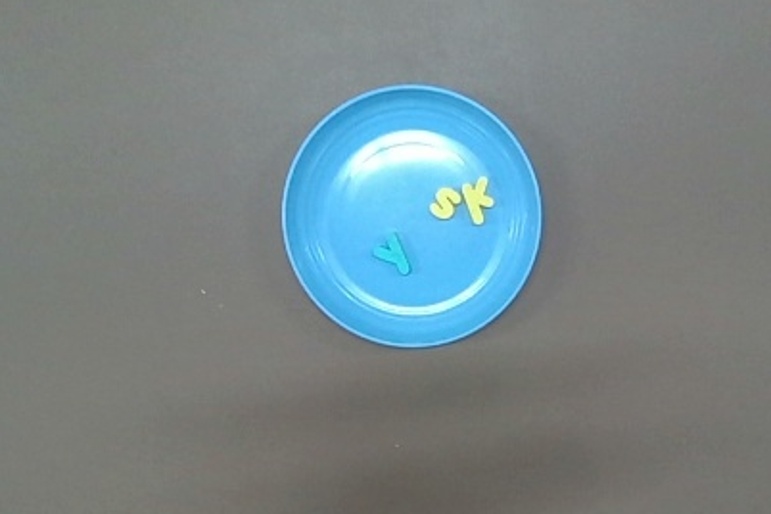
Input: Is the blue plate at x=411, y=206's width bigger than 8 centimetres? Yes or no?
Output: yes
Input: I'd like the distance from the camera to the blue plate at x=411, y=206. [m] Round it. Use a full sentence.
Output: The blue plate at x=411, y=206 appears at a camera distance of 0.58 metres.
